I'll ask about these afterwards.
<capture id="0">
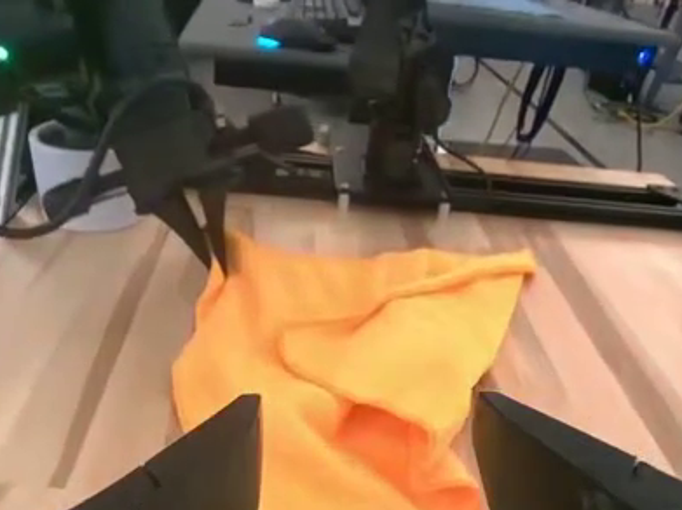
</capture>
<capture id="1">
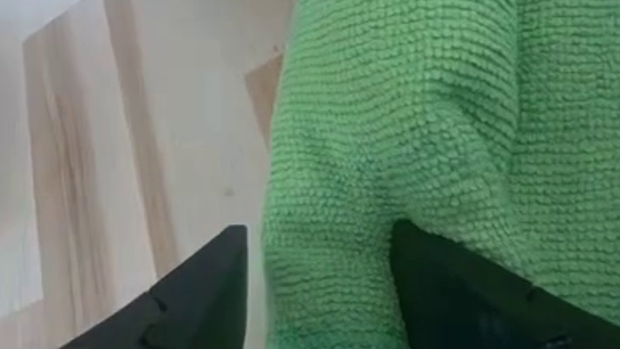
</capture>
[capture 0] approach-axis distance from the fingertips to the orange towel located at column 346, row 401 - 20.9 cm
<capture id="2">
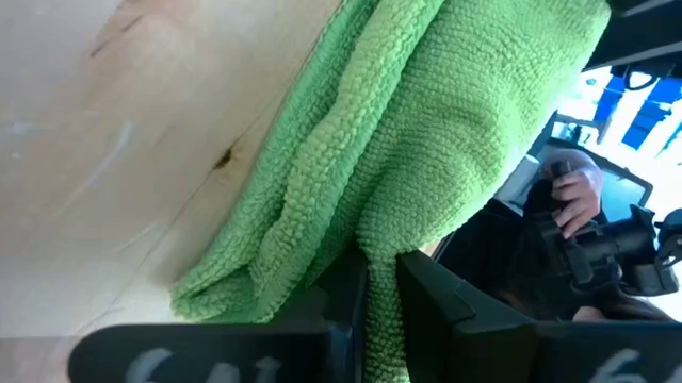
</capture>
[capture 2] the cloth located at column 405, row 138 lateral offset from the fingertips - 0.7 cm to the right
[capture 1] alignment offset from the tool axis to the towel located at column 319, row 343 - 0.1 cm to the left, 1.8 cm down
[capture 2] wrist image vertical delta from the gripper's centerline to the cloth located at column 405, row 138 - 3.7 cm up
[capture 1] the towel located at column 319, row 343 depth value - 10.7 cm
